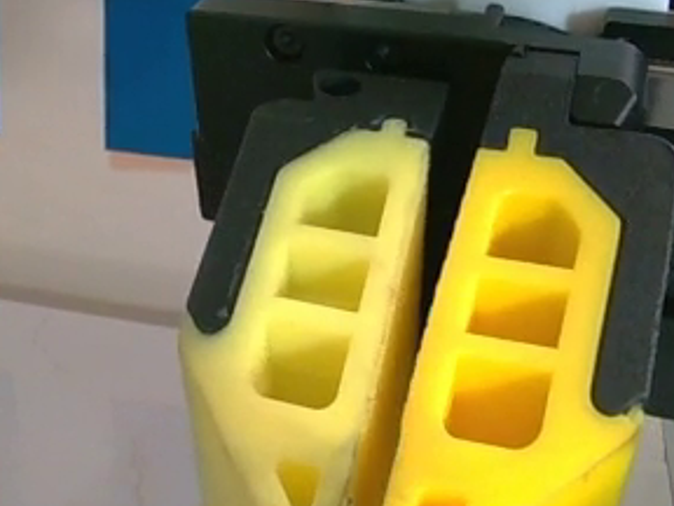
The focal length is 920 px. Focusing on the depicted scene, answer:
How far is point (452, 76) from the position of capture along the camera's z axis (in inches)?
5.41

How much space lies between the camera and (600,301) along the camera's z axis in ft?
0.35

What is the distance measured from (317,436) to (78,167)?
78.3cm

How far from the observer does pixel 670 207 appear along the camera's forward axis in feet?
0.38

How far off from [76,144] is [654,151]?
0.77m

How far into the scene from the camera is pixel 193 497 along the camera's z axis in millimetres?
531

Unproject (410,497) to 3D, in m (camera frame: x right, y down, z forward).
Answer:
(0.008, 0.026, 0.097)

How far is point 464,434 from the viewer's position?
109 mm

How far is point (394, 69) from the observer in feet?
0.46

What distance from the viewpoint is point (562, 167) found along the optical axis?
0.12 meters

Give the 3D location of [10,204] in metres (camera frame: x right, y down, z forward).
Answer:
(-0.311, -0.045, 0.870)

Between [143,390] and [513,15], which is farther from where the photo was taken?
[143,390]

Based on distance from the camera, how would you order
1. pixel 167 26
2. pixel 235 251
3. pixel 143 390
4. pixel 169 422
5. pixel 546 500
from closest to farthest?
pixel 546 500
pixel 235 251
pixel 169 422
pixel 143 390
pixel 167 26

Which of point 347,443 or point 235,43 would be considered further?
point 235,43

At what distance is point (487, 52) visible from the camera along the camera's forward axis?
13.4cm

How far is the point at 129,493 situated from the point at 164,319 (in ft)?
1.09

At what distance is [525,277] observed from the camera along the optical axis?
0.11m

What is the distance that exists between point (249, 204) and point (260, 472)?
0.04 m

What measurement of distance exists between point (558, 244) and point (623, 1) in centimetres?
5.2

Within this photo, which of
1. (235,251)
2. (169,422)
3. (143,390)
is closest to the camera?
(235,251)

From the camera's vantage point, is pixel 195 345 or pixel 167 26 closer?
pixel 195 345

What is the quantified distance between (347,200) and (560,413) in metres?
0.04

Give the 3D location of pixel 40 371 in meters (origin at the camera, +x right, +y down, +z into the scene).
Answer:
(-0.220, 0.088, 0.676)
